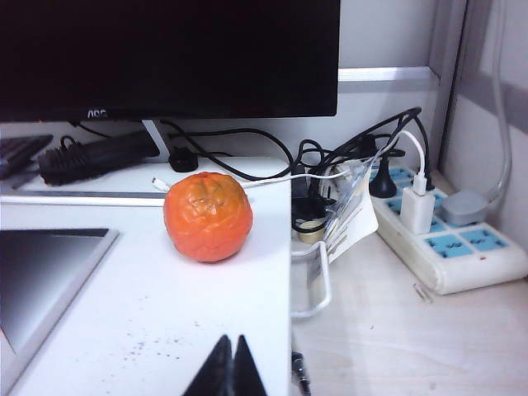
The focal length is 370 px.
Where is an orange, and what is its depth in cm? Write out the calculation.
Location: (207, 216)
Endpoints: (188, 176), (229, 258)
Size in pixels = √((229 - 188)² + (258 - 176)²) = 92 px
Physical size ≈ 7.7 cm
Depth = focal length · physical size / size in pixels = 370 · 7.7 / 92 = 31.0 cm
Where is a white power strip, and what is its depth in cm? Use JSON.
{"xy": [437, 239], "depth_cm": 38.0}
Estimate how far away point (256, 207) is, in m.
0.409
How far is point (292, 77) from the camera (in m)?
0.401
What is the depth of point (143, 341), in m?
0.247
